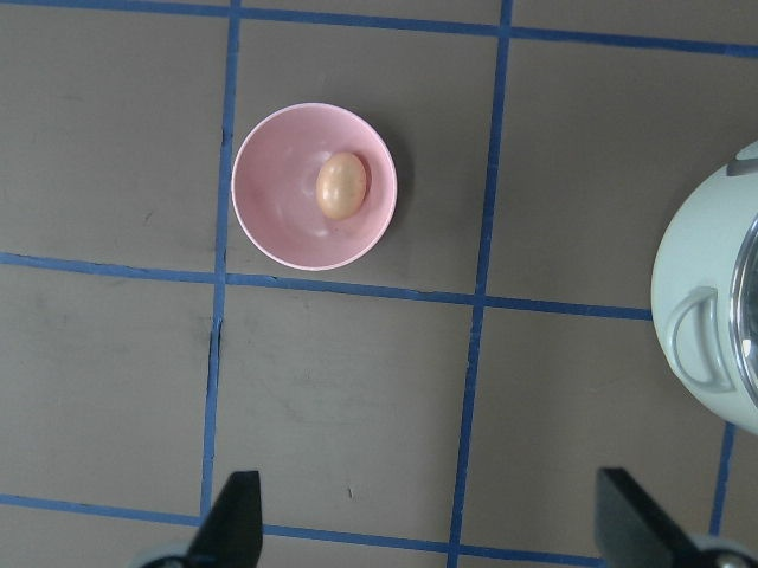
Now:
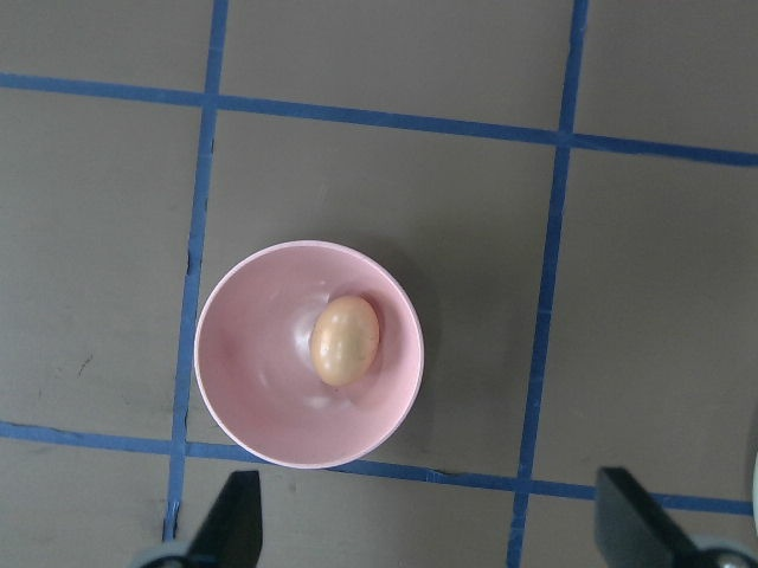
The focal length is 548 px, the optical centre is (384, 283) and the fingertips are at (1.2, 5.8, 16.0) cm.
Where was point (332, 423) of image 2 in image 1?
[332, 245]
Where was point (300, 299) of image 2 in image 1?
[308, 156]
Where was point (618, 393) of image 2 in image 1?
[550, 228]
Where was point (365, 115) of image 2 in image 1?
[352, 18]
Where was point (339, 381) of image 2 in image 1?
[336, 216]
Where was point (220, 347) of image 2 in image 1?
[250, 190]
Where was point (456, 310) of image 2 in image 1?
[426, 167]
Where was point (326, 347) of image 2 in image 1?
[326, 191]
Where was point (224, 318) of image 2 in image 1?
[252, 168]
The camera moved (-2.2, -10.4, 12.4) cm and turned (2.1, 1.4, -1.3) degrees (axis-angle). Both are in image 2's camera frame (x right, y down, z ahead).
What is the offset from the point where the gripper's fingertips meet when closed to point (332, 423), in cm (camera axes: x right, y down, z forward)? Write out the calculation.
In image 1: (332, 245)
Lens distortion: small
Without the rotation = (332, 245) rotated by (-2.1, -1.4, 1.3) degrees = (319, 264)
Parallax in y = 264 - 423 = -159 px
Pixels from centre = 264 - 283 = -19 px
Depth = (focal length * move down - pixels from centre * move ahead) / parallax = (548 * (-10.4) - (-19) * 12.4) / (-159) = (-5699.2 - (-235.6)) / (-159) = -5463.6 / (-159) = 34.4 cm
Right of the camera = (x - centre x) * depth / focal length = (332 - 384) * 34.4 / 548 = -3.3 cm
Down from the camera = (y - centre y) * depth / focal length = (423 - 283) * 34.4 / 548 = 8.8 cm
From the fingertips = (right, down, depth) - fingertips = (-3.3, 8.8, 34.4) - (1.2, 5.8, 16.0) = (-4.5, 3.0, 18.4) cm
Between the fingers? no
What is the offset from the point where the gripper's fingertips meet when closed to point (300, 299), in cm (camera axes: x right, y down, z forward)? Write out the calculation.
In image 1: (308, 156)
Lens distortion: small
Without the rotation = (308, 156) rotated by (-2.1, -1.4, 1.3) degrees = (298, 175)
Parallax in y = 175 - 299 = -124 px
Pixels from centre = 175 - 283 = -108 px
Depth = (focal length * move down - pixels from centre * move ahead) / parallax = (548 * (-10.4) - (-108) * 12.4) / (-124) = (-5699.2 - (-1339.2)) / (-124) = -4360 / (-124) = 35.2 cm
Right of the camera = (x - centre x) * depth / focal length = (300 - 384) * 35.2 / 548 = -5.4 cm
Down from the camera = (y - centre y) * depth / focal length = (299 - 283) * 35.2 / 548 = 1.0 cm
From the fingertips = (right, down, depth) - fingertips = (-5.4, 1.0, 35.2) - (1.2, 5.8, 16.0) = (-6.6, -4.8, 19.2) cm
Between the fingers? no
